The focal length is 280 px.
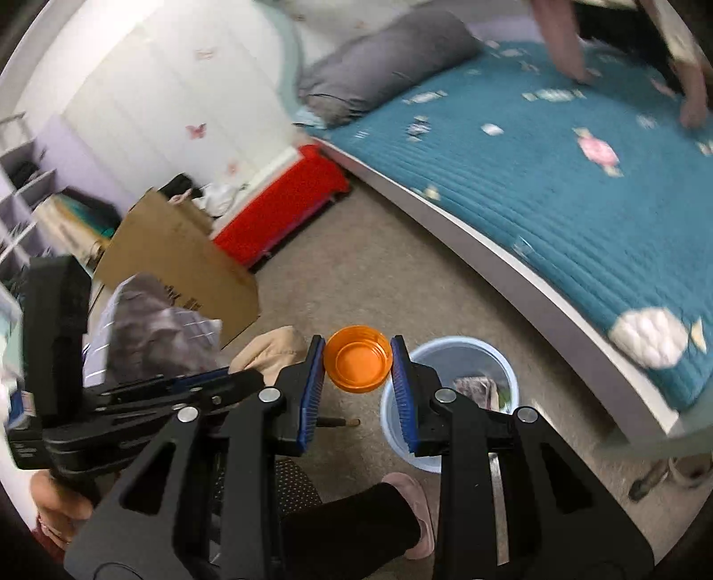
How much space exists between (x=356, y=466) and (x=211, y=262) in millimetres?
1094

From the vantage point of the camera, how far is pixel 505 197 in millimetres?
377

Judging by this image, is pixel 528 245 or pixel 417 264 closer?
pixel 528 245

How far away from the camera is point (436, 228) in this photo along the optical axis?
581 millimetres

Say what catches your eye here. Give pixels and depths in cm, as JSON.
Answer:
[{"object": "shallow orange plastic cup", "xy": [358, 359], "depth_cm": 11.2}]

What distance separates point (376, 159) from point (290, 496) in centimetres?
82.9

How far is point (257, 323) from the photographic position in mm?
1304

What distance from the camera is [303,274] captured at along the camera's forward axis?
1.342 metres

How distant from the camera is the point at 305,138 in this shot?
5.194 ft

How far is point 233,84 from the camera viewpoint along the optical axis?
4.011 ft

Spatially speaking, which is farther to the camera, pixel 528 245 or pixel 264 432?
pixel 528 245

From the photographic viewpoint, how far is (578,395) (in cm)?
45.5

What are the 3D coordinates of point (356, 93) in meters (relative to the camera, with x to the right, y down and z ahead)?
(-0.008, -0.728, 0.930)

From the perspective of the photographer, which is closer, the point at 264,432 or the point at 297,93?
the point at 264,432

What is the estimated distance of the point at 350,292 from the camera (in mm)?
1089

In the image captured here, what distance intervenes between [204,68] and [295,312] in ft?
5.007

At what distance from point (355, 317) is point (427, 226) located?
488mm

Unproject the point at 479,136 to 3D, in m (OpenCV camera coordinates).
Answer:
(0.272, -0.310, 0.517)
